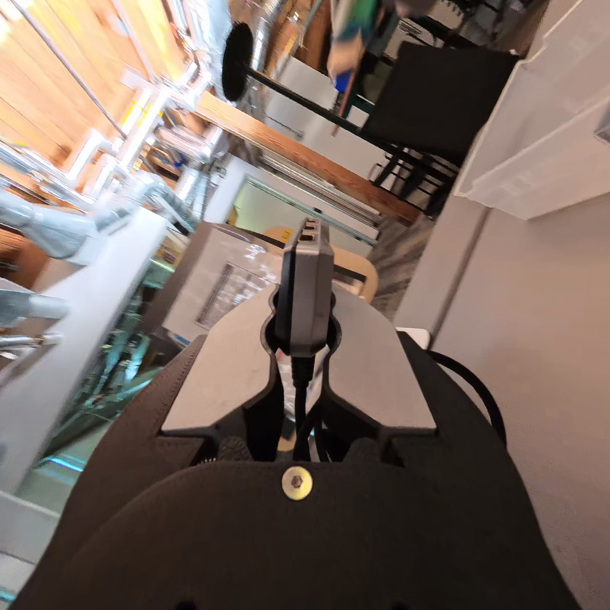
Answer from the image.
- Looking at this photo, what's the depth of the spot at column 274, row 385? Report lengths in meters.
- 0.074 meters or so.
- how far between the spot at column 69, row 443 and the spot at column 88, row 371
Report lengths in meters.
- Approximately 2.037 meters.
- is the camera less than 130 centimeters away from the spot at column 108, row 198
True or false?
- False
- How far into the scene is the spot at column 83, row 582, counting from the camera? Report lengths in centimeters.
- Close to 3.9 centimeters.
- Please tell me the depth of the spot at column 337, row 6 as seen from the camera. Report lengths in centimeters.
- Around 11.3 centimeters.
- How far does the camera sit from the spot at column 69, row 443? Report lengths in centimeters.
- About 363.4 centimeters from the camera.
